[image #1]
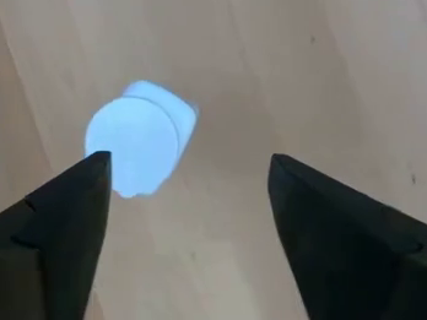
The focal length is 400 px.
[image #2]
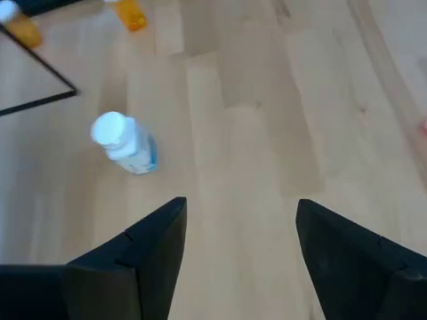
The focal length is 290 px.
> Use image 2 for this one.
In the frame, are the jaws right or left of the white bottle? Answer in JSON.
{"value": "right"}
